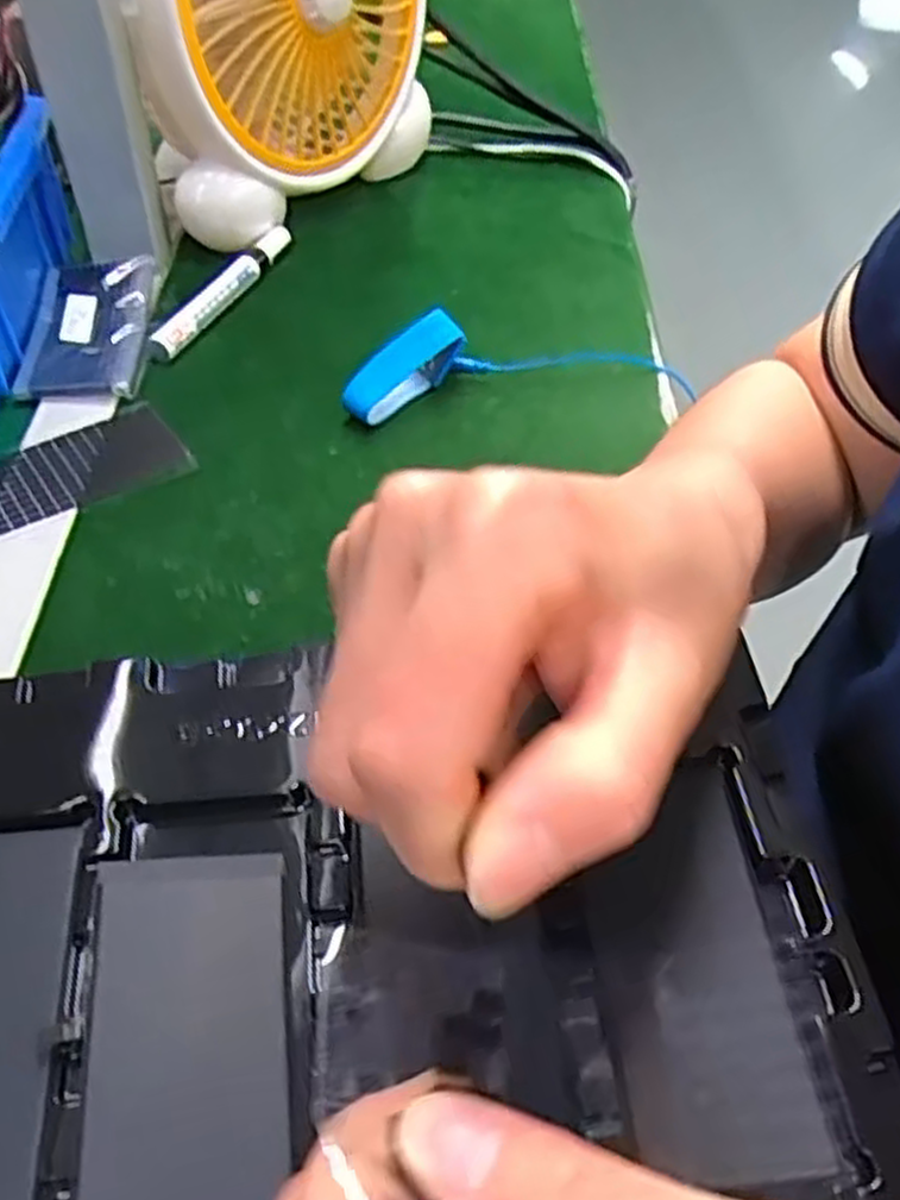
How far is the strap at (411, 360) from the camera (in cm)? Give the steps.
Opposite edges: (348, 414), (461, 328)
Real size parallel to the image plane ~ 7.4 cm
Size in pixels = sqrt((461 - 348)**2 + (414 - 328)**2) = 142 px
Focal length ~ 920 px
Depth = focal length * real size / size in pixels = 920 * 7.4 / 142 = 47.9 cm
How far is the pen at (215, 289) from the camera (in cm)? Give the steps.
Opposite edges: (150, 358), (289, 231)
Real size parallel to the image plane ~ 11.1 cm
Size in pixels = sqrt((289 - 150)**2 + (358 - 231)**2) = 188 px
Depth = focal length * real size / size in pixels = 920 * 11.1 / 188 = 54.3 cm
